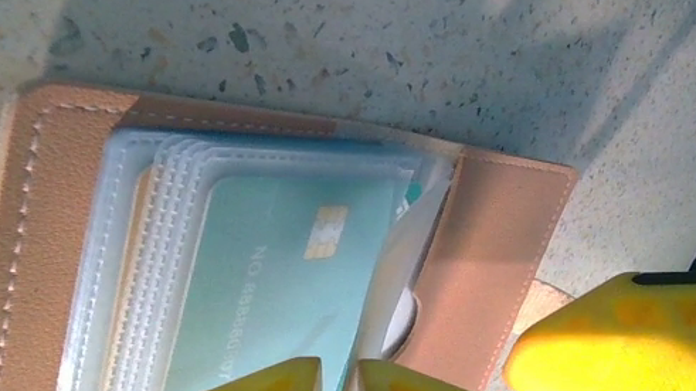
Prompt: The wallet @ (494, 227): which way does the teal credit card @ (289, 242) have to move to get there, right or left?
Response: right

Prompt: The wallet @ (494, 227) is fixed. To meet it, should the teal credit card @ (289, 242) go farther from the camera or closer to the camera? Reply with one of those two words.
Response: farther

